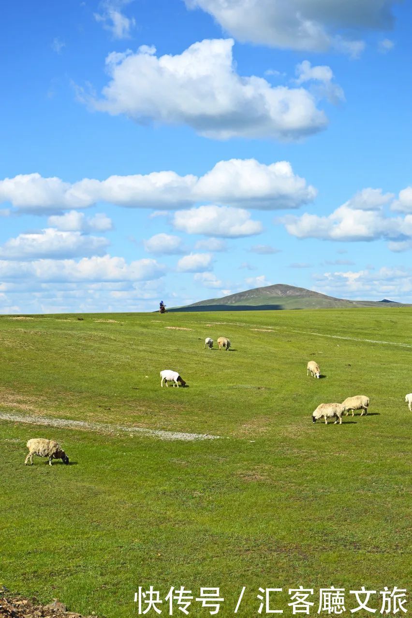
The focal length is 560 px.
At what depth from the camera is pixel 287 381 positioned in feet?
193

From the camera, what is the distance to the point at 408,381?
195 feet

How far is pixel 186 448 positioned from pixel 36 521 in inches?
531

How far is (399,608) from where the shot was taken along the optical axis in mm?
16109

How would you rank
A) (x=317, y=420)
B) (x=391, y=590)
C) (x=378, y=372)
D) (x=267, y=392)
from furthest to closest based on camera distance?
(x=378, y=372), (x=267, y=392), (x=317, y=420), (x=391, y=590)

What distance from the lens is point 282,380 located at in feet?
196

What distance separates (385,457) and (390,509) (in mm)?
9138

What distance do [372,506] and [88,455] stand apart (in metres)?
16.5

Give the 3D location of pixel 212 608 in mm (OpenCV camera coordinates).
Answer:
(190, 8724, 16344)

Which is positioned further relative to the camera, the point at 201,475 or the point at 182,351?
the point at 182,351

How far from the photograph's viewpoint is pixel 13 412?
138 ft

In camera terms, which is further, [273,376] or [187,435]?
[273,376]

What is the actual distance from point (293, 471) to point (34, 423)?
63.2ft

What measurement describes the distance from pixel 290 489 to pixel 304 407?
21750 mm

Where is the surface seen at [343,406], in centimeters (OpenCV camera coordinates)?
(1043, 742, 4278)

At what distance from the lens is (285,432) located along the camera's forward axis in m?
39.6

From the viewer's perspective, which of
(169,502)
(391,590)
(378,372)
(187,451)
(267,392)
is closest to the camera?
(391,590)

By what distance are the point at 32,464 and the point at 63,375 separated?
24963 mm

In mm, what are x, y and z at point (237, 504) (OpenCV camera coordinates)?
(1359, 8541, 24484)

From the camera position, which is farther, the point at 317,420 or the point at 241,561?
the point at 317,420

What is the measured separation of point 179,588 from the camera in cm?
1714

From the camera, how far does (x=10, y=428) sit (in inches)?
1489

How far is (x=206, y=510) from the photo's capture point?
23969mm
